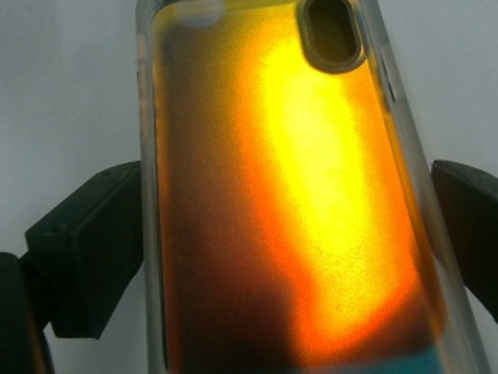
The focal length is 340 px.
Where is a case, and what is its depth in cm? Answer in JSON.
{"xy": [305, 282], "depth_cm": 7.9}
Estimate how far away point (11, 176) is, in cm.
11.1
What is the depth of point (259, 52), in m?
0.099
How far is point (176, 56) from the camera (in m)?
0.098
